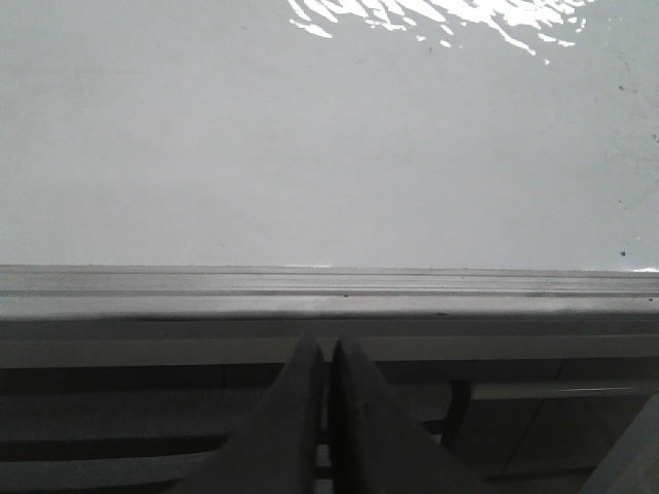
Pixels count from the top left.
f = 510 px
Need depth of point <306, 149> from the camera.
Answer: about 20.6 cm
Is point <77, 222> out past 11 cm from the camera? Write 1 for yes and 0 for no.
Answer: 1
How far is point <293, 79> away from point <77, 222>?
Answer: about 10.0 cm
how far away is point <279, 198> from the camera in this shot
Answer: about 20.3 cm
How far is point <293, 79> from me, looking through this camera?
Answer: about 20.7 cm
